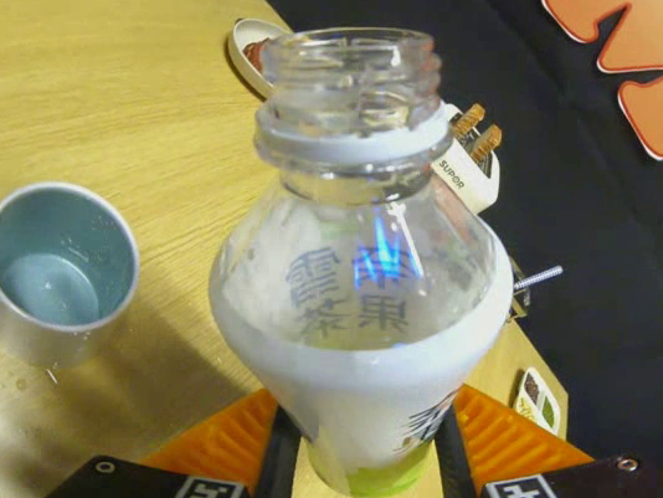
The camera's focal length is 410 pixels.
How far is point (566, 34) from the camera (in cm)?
53.1
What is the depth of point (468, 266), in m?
0.076
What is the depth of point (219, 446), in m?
0.090
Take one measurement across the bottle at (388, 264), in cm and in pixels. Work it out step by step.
Physical span ≈ 5.9 cm
Edge pixels: (234, 229), (511, 293)
Apparent span = √((511 - 234)² + (293 - 229)²) = 284 px
